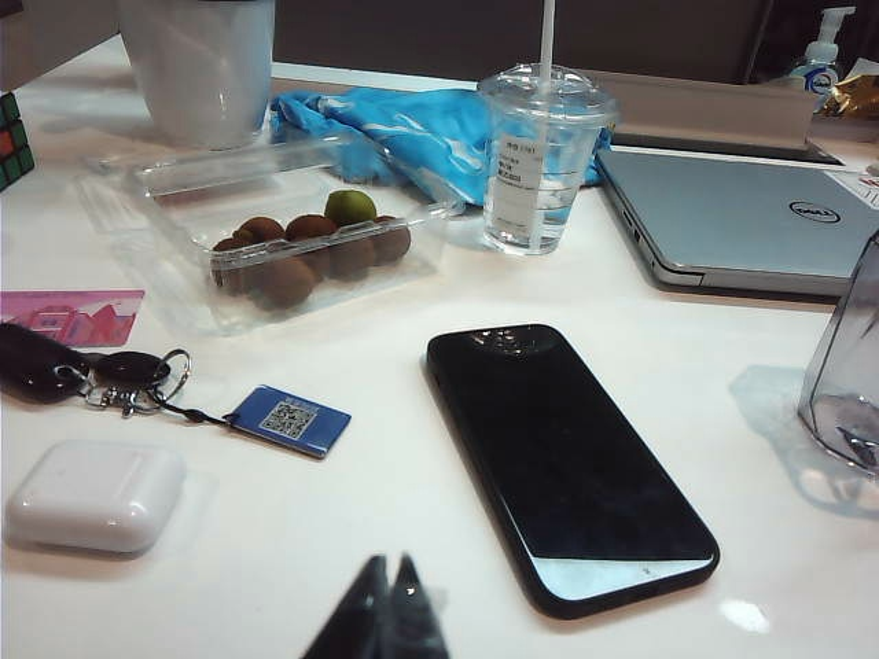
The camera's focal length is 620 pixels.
State the lateral offset of the white earbud case at pixel column 95, row 496 with respect to the gripper tips. [cm]
=> left: 12.1 centimetres
How far do I need to slide sideways to line up with the black phone at pixel column 566, row 460, in cm?
=> right: 5.9 centimetres
What's the remaining forward stroke to the white earbud case at pixel column 95, row 496, in cm?
=> 10.4 centimetres
